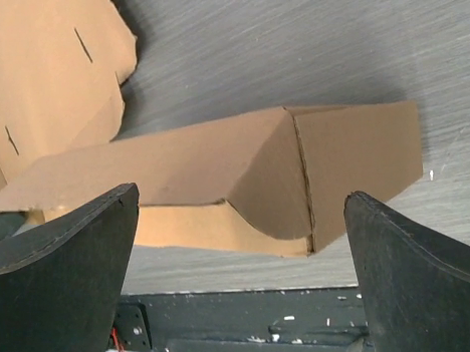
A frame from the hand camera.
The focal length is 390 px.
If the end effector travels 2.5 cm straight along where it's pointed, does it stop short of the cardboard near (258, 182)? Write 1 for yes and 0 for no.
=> 0
